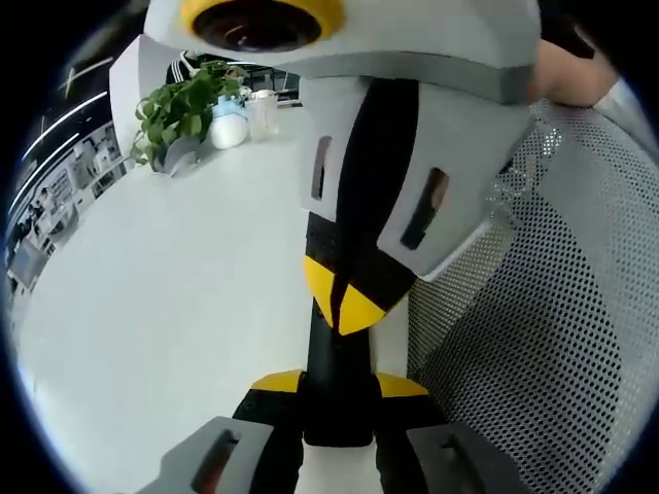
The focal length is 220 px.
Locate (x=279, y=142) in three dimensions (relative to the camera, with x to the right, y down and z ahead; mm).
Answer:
(-144, -282, 445)

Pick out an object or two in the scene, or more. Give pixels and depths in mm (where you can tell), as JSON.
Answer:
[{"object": "slim black remote control", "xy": [337, 411], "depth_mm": 91}, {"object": "white desk", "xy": [155, 310], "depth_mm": 154}, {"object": "potted plant", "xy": [180, 107]}, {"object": "white mesh chair", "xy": [546, 310]}]

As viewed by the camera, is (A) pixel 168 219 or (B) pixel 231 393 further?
(A) pixel 168 219

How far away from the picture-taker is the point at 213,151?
0.453 meters

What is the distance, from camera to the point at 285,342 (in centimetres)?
14.5

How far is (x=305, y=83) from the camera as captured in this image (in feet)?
0.220

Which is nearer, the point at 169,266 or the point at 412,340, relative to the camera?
the point at 412,340

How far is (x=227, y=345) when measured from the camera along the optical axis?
0.461 ft

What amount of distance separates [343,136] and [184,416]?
0.652ft

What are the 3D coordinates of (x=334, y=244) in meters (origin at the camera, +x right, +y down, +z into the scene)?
(-0.003, -0.008, 0.102)

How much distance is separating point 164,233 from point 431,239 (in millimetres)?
328

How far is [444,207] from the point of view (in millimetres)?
53

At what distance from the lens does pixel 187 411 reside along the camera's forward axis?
100 millimetres

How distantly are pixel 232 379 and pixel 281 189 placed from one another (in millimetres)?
244

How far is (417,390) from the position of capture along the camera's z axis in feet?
0.267

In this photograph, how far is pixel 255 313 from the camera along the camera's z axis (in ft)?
0.525

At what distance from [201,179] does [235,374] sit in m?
0.372

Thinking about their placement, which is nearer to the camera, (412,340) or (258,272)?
(412,340)
